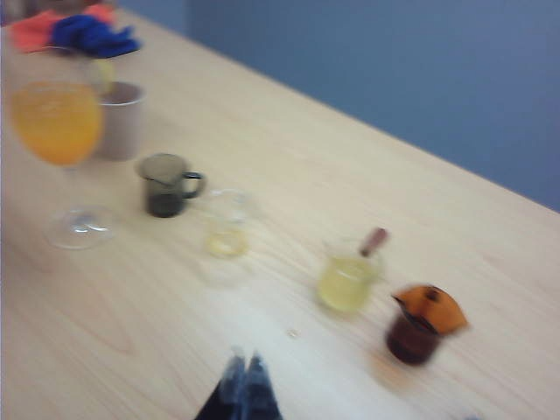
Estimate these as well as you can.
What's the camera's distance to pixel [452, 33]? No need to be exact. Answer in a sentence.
Pixel [452, 33] sits 154 cm from the camera.
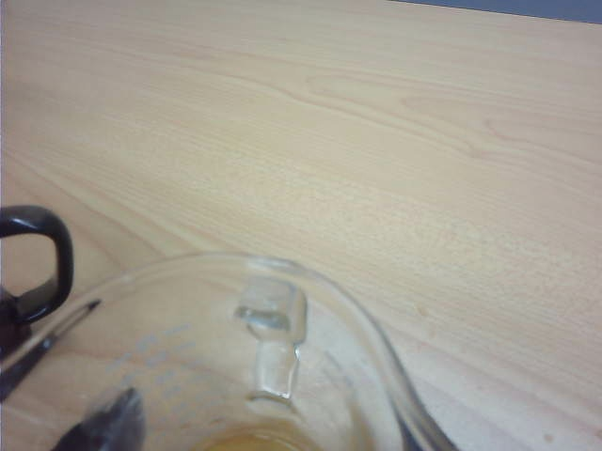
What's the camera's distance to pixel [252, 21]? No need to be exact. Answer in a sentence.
Pixel [252, 21] sits 38 cm from the camera.
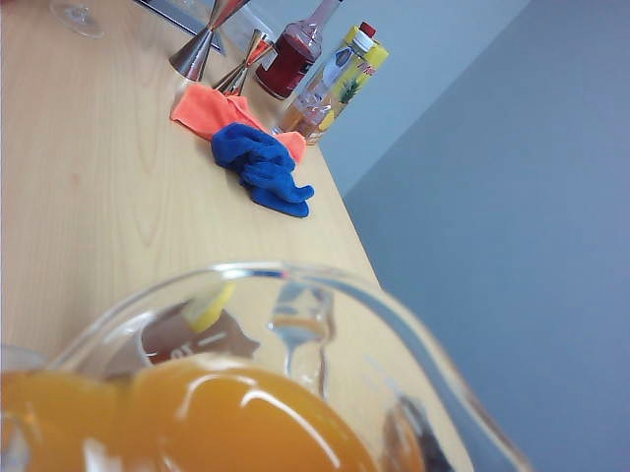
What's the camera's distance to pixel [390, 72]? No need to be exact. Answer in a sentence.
Pixel [390, 72] sits 209 cm from the camera.
